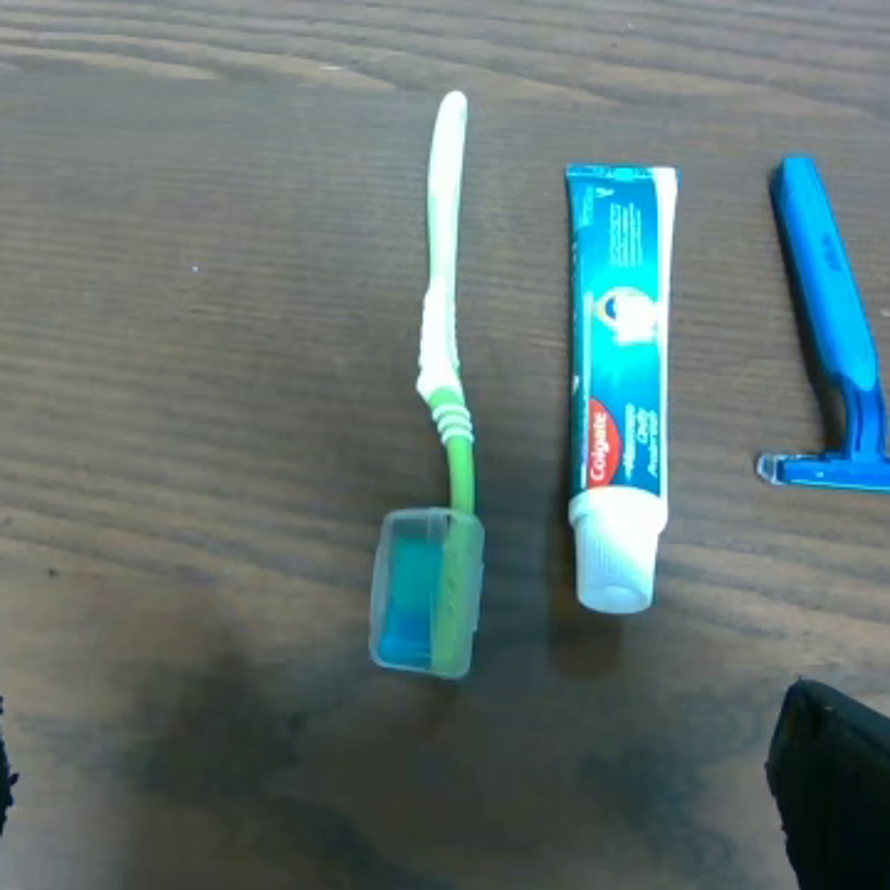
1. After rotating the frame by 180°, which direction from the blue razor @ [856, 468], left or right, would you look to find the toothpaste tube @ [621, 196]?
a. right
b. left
a
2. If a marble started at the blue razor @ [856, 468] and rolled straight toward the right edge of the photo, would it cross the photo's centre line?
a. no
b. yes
a
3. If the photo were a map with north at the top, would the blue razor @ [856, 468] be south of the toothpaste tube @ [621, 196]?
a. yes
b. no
a
